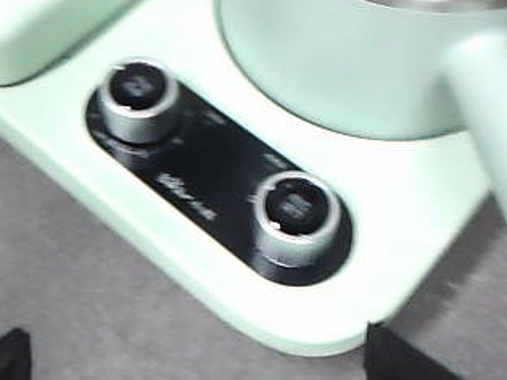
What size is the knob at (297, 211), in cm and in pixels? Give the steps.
Real size ≈ 3.8 cm
Endpoints: (297, 171), (297, 266)
Size in the image = 266 - 171 = 95 px
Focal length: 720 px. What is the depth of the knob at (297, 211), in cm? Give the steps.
Distance = focal length * real size / size in the image = 720 * 3.8 / 95 = 28.8 cm
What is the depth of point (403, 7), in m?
0.256
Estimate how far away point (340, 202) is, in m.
0.304
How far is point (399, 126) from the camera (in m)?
0.312
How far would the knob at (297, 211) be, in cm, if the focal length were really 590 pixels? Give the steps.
Distance = focal length * real size / size in the image = 590 * 3.8 / 95 = 23.6 cm
